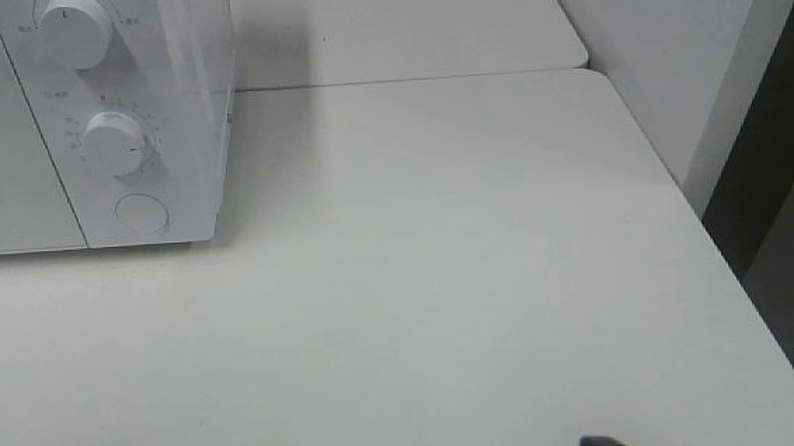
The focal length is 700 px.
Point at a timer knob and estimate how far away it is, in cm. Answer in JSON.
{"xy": [115, 143], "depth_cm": 43.8}
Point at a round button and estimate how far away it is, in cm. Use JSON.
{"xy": [140, 211], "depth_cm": 49.6}
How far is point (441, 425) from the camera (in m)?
0.419
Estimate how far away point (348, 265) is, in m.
0.519
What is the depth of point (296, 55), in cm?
74.0
